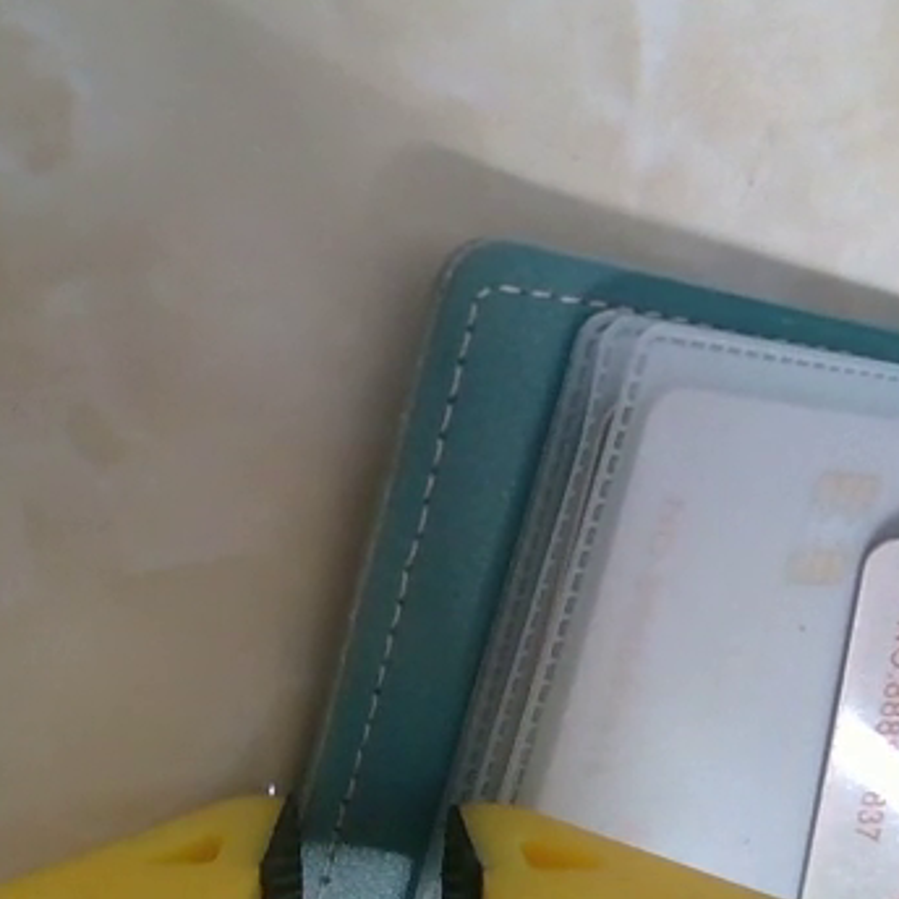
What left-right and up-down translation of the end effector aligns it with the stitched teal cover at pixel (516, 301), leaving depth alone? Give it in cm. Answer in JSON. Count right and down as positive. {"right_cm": 1.1, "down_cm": -4.8}
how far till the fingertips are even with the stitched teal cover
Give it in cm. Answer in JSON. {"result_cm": 1.1}
